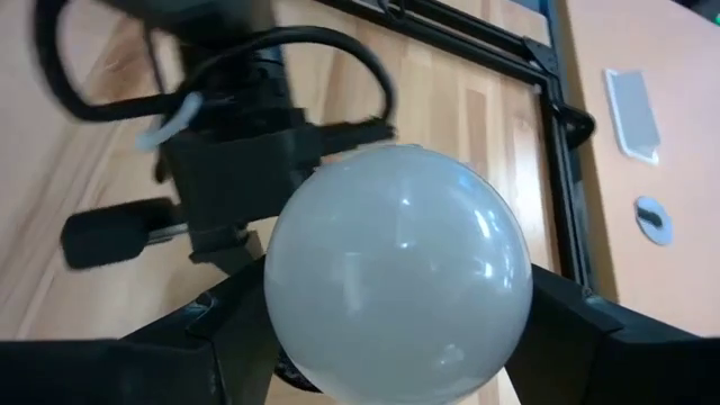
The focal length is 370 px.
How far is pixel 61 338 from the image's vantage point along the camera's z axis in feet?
0.89

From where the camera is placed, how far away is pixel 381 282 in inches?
2.78

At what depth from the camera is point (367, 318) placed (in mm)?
71

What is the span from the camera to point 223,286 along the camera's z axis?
7.7cm

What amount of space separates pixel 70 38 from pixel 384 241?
17.14 inches

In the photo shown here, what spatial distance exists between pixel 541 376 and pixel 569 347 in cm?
1.3

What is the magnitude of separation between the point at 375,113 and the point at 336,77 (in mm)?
65

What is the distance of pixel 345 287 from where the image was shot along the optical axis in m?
0.07

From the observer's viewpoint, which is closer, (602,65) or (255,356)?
(255,356)

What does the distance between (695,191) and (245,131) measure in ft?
2.58

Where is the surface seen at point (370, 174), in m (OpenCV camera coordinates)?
(0.002, -0.005, 0.077)

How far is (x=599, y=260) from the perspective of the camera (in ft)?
1.65

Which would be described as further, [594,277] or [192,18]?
[594,277]

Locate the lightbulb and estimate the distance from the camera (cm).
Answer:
(396, 270), 7.0 cm

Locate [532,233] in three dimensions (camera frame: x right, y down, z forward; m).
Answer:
(0.223, 0.045, 0.470)

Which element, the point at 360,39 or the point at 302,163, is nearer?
the point at 302,163

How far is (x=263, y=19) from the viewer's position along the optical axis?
162mm

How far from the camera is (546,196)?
19.79 inches
